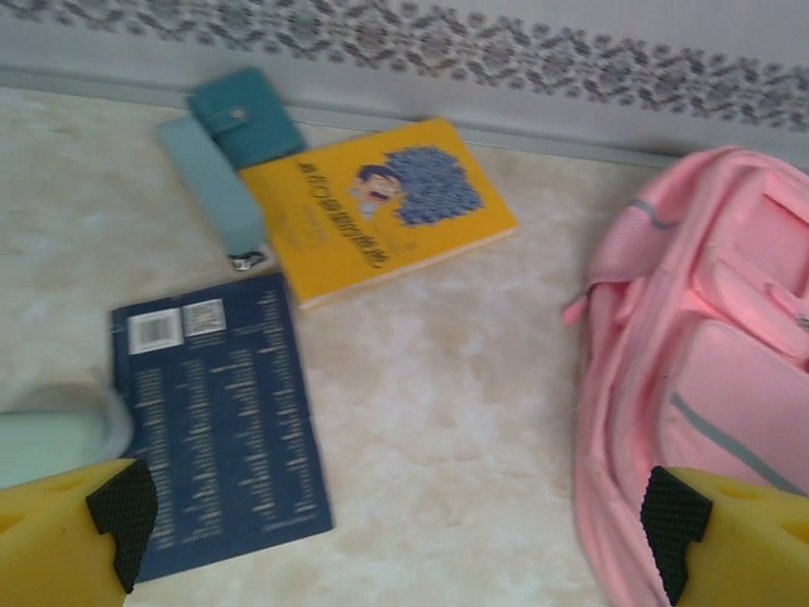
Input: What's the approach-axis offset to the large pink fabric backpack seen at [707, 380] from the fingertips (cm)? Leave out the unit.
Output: 22.5
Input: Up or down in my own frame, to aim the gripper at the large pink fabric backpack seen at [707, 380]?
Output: down
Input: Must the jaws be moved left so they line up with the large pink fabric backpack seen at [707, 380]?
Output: no
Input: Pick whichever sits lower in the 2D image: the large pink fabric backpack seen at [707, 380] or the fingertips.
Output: the fingertips
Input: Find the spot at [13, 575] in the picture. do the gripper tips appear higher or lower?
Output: higher
